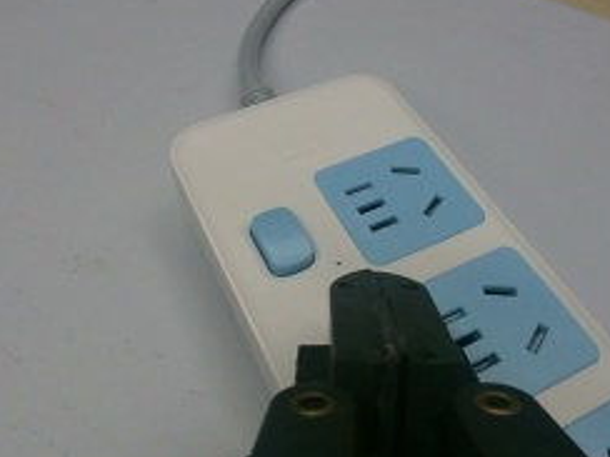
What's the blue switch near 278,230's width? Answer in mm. A grasp on the blue switch near 278,230 requires a jaw opening of about 11 mm.
